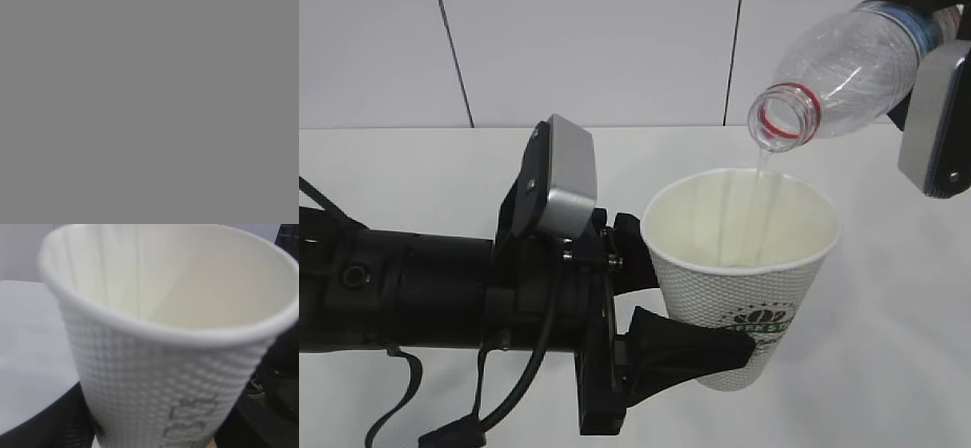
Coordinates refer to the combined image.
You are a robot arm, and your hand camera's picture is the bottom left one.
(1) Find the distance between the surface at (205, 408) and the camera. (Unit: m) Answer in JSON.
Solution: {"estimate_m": 0.073}
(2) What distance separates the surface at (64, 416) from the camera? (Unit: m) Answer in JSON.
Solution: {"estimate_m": 0.078}
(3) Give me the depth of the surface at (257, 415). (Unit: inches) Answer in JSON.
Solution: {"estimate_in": 3.1}
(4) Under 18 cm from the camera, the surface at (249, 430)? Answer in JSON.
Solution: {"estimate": true}
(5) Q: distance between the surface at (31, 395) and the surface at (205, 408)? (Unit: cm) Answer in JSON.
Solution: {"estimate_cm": 29.7}
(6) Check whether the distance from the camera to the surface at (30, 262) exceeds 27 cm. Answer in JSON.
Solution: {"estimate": true}
